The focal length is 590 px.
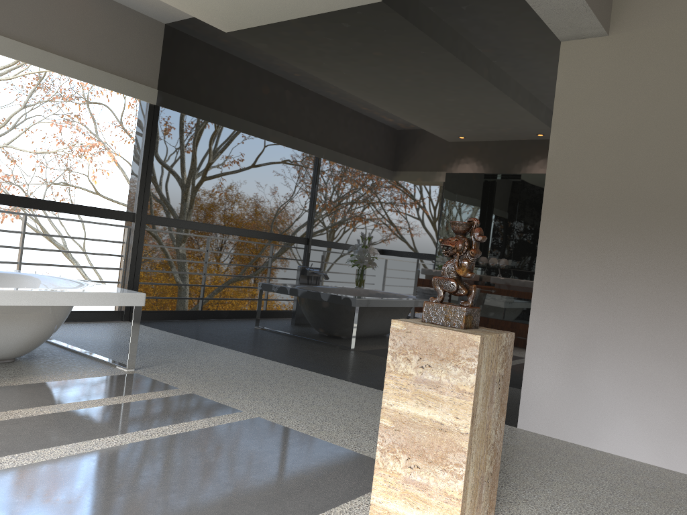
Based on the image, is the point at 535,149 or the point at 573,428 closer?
the point at 573,428

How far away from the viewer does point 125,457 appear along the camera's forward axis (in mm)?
2353

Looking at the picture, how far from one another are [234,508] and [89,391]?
1601mm

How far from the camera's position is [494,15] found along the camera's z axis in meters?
3.82

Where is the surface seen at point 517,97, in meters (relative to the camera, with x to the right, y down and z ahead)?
(1.08, -0.95, 3.68)

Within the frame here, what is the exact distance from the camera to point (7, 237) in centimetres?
636

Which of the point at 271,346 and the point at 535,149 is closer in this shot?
the point at 535,149

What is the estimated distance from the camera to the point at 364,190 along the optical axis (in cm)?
433

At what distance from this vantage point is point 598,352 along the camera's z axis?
3.29 m

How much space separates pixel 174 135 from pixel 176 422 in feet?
11.6

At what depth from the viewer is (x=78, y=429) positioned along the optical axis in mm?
2617

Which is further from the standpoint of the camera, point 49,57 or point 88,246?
point 88,246

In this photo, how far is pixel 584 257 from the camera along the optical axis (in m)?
3.37

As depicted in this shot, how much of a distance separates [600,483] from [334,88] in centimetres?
322

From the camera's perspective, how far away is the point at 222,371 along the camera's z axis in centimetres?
414

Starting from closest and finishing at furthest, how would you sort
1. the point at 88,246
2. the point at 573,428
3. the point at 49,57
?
the point at 573,428, the point at 49,57, the point at 88,246

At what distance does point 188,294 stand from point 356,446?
3.03 metres

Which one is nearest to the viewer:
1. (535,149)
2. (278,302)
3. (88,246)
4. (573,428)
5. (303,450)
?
(303,450)

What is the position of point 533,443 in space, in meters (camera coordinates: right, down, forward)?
(1.03, 1.04, 3.23)

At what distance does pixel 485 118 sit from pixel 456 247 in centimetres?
202

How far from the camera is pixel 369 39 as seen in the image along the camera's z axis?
4.41 meters

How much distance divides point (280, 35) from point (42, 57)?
2.03 meters

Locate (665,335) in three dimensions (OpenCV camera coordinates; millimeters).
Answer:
(1679, 438, 3098)
